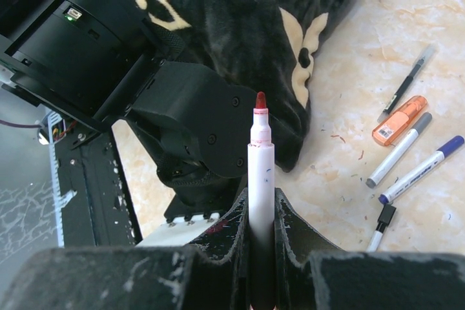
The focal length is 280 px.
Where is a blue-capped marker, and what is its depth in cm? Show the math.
Location: (403, 183)
Opposite edges: (381, 201), (462, 137)
Apparent span = √((462 - 381)² + (201 - 137)²) = 103 px
Real span ≈ 12.4 cm
Depth = focal length · real span / apparent span = 280 · 12.4 / 103 = 33.7 cm
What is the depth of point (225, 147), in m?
0.163
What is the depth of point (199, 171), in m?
0.234
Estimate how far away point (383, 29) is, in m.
0.440
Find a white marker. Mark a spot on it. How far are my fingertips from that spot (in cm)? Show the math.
Where the fingertips would meet: at (264, 195), depth ≈ 14.9 cm
White marker: at (383, 169), depth ≈ 34.3 cm
Forward = object depth - fingertip depth = 34.3 - 14.9 = 19.4 cm
Right of the fingertips ≈ 14.1 cm
Down from the fingertips ≈ -0.5 cm
Total distance = √(forward² + right² + down²) = √(19.4² + 14.1² + (-0.5)²) = 24.0 cm
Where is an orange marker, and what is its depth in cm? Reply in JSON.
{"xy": [391, 128], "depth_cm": 35.6}
